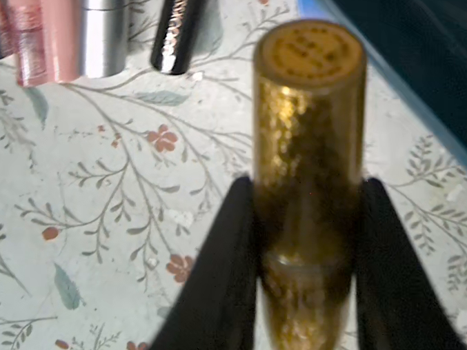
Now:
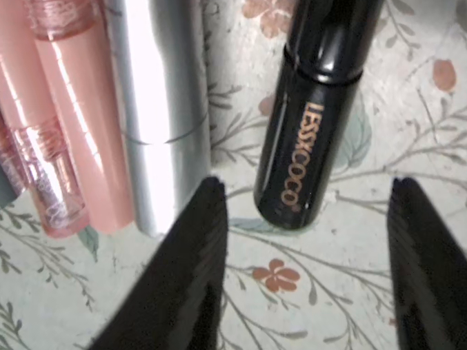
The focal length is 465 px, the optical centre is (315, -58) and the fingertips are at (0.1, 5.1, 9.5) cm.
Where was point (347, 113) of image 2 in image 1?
[205, 5]
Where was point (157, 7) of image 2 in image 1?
out of view
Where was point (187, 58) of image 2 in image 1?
out of view
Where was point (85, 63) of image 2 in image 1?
out of view
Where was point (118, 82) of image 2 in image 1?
out of view
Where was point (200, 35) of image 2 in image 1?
out of view
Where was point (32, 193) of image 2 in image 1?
[14, 55]
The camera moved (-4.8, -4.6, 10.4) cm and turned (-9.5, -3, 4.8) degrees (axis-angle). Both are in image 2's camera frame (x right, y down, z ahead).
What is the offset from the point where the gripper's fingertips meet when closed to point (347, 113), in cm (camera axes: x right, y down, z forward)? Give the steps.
Same point in image 1: (205, 5)
Lens distortion: small
With the camera's turn undone = (205, 5) rotated by (9.5, 3, -4.8) degrees = (234, -65)
Disparity in y = -65 - 113 = -178 px
Pixels from centre = -65 - (-58) = -7 px
Depth = (focal length · move down - pixels from centre · move ahead) / disparity = (465 · (-4.6) - (-7) · 10.4) / (-178) = (-2139 - (-72.8)) / (-178) = -2066.2 / (-178) = 11.6 cm
Right of the camera ≈ 0.8 cm
Down from the camera ≈ 4.0 cm
From the fingertips = (right, down, depth) - fingertips = (0.8, 4.0, 11.6) - (0.1, 5.1, 9.5) = (0.7, -1.1, 2.1) cm
Between the fingers? no
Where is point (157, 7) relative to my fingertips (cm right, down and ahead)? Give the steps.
Same point in image 1: out of view, so can't triangulate
Estimated depth ≈ 10.6 cm
Right of the camera = (x - centre x) · depth / focal length = (157 - 315) · 10.6 / 465 = -3.6 cm
Down from the camera = (y - centre y) · depth / focal length = (7 - (-58)) · 10.6 / 465 = 1.5 cm
From the fingertips = (right, down, depth) - fingertips = (-3.6, 1.5, 10.6) - (0.1, 5.1, 9.5) = (-3.7, -3.6, 1.1) cm
Between the fingers? no
